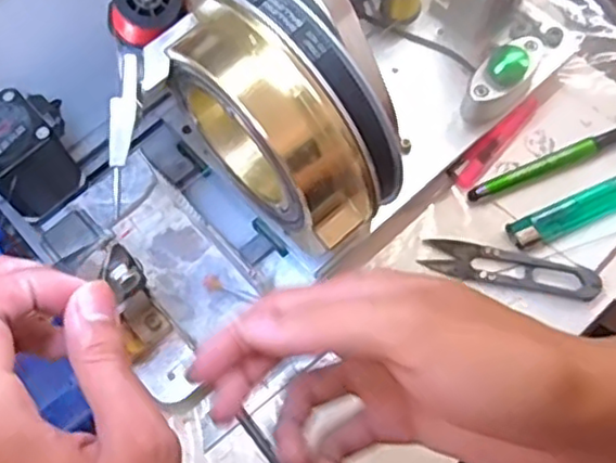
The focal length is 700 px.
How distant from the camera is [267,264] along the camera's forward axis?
41.0 centimetres

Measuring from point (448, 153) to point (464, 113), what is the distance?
2.8 centimetres

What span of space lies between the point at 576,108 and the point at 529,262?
11.9cm

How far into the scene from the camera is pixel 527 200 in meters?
0.450

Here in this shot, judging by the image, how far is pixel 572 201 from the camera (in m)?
0.441

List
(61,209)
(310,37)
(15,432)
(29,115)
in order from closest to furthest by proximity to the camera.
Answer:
1. (15,432)
2. (310,37)
3. (29,115)
4. (61,209)

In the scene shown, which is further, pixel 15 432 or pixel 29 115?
pixel 29 115

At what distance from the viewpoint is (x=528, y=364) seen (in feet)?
0.711

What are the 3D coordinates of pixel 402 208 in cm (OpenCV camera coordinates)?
(6.0, -1.4, 44.7)

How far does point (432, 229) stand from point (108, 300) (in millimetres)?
252

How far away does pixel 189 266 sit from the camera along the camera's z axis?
414 millimetres

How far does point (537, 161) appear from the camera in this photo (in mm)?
452

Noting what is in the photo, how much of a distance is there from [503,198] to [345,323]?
249mm

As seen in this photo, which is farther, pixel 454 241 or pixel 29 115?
pixel 454 241

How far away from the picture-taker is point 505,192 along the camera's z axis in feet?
1.479

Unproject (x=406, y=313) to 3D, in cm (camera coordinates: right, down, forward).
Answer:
(3.1, 2.6, 22.6)

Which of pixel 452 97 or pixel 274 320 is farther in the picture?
pixel 452 97

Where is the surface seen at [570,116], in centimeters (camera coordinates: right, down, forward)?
(17.3, -7.6, 47.5)

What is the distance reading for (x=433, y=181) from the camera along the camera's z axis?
44.8 cm

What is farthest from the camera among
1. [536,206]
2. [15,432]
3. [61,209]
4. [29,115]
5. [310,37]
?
[536,206]

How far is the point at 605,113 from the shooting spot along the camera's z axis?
47.1 cm

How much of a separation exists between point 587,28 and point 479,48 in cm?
8.4

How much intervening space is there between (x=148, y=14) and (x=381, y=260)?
0.718ft
